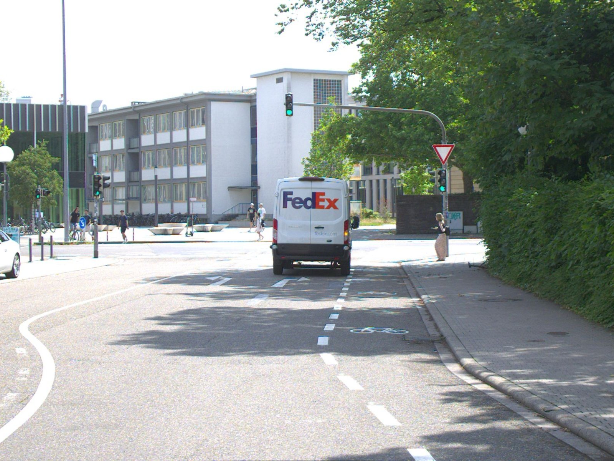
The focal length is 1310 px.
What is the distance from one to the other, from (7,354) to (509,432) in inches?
275

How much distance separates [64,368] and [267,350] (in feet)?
8.83

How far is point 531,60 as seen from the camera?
1955 cm

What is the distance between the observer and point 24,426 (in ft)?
31.0

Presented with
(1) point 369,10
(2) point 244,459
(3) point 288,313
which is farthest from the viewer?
(1) point 369,10

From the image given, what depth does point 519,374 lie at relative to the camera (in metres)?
12.3

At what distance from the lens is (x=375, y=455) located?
836cm

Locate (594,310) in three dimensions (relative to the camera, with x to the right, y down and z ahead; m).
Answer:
(4.18, 1.15, 19.16)

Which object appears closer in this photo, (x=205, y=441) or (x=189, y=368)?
(x=205, y=441)

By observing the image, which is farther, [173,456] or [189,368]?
[189,368]

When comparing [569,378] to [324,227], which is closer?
[569,378]

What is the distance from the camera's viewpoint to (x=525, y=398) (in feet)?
35.4

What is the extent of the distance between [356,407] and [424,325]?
8209 mm

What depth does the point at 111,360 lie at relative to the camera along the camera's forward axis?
13874 millimetres

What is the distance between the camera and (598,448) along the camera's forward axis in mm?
8680

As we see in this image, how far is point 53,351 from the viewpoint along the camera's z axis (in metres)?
14.6

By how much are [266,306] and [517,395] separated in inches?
443

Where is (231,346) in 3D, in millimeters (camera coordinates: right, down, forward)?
(-884, 1351, 15395)

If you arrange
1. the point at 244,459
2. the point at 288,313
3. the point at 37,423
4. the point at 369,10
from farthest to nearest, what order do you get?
the point at 369,10
the point at 288,313
the point at 37,423
the point at 244,459

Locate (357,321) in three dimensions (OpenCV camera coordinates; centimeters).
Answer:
(74, 133, 1928)

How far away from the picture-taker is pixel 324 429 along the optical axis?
31.4ft

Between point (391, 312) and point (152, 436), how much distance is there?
40.7 feet

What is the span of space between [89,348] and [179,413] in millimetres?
5193
